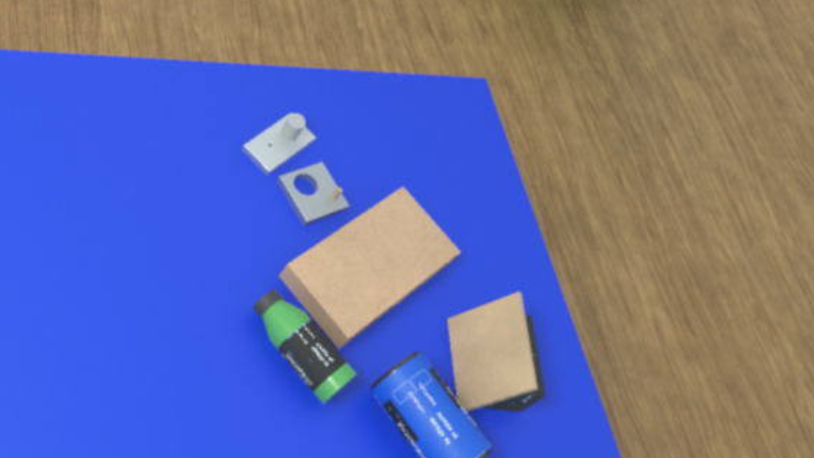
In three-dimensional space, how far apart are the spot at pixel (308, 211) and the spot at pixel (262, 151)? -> 89 mm
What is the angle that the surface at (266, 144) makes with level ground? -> 0 deg
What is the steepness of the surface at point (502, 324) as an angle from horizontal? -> 63 deg
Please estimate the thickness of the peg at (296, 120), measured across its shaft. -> 22 mm
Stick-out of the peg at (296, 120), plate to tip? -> 27 mm
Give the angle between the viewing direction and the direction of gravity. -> 40 deg
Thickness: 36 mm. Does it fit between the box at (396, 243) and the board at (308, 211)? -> no
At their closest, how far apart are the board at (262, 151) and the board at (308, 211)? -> 11 mm
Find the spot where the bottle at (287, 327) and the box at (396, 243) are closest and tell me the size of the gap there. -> 20 mm
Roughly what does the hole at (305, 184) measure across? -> 29 mm
